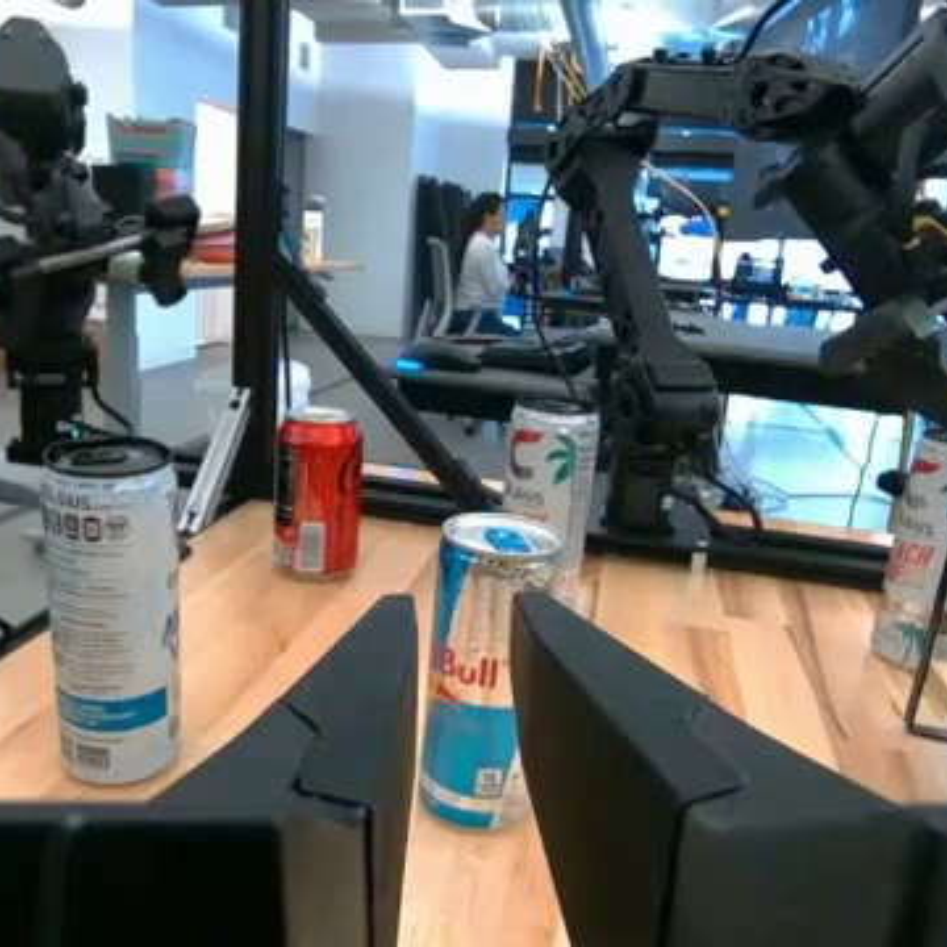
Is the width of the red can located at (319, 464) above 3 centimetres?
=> Yep
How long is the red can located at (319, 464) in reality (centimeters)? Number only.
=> 12
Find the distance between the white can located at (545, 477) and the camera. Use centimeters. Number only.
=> 54
